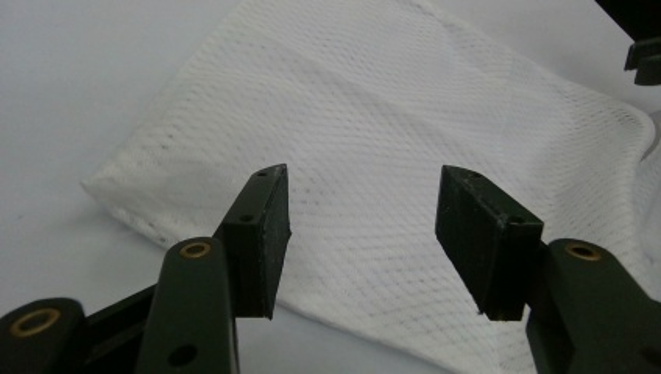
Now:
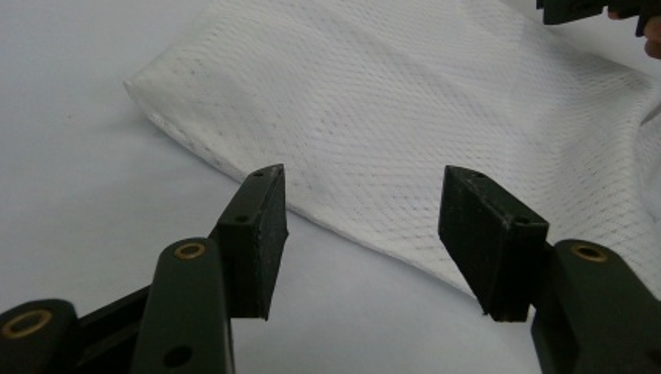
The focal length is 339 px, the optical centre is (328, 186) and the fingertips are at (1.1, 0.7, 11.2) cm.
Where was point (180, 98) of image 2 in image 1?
[146, 192]
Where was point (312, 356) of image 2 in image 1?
out of view
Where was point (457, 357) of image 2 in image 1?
out of view
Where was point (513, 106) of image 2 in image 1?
[506, 149]
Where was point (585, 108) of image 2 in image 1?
[578, 145]
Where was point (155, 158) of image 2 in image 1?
[120, 258]
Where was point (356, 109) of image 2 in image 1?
[343, 172]
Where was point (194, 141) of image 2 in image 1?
[164, 235]
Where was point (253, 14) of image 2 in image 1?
[228, 74]
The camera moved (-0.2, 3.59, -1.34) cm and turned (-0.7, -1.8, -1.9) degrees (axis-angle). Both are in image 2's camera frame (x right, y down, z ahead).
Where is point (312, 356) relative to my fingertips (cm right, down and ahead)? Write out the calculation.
Same point in image 1: out of view, so can't triangulate
Depth ≈ 13.5 cm
Right of the camera = (x - centre x) · depth / focal length = (312 - 328) · 13.5 / 339 = -0.6 cm
Down from the camera = (y - centre y) · depth / focal length = (356 - 186) · 13.5 / 339 = 6.8 cm
From the fingertips = (right, down, depth) - fingertips = (-0.6, 6.8, 13.5) - (1.1, 0.7, 11.2) = (-1.7, 6.1, 2.3) cm
Between the fingers? no
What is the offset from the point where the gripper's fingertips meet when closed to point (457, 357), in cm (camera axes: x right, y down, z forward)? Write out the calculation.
Same point in image 1: out of view, so can't triangulate
Depth ≈ 15.6 cm
Right of the camera = (x - centre x) · depth / focal length = (457 - 328) · 15.6 / 339 = 5.9 cm
Down from the camera = (y - centre y) · depth / focal length = (357 - 186) · 15.6 / 339 = 7.9 cm
From the fingertips = (right, down, depth) - fingertips = (5.9, 7.9, 15.6) - (1.1, 0.7, 11.2) = (4.8, 7.2, 4.4) cm
Between the fingers? no
